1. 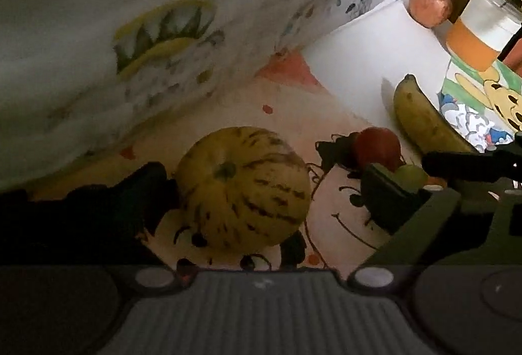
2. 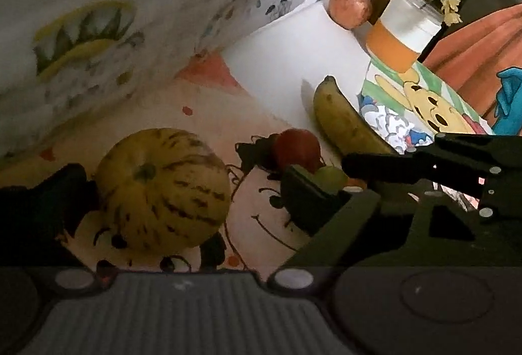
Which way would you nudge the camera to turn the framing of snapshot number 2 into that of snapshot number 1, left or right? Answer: Left
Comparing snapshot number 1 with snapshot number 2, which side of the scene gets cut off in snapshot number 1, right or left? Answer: Right
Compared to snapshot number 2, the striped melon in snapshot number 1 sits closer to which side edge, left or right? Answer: Right
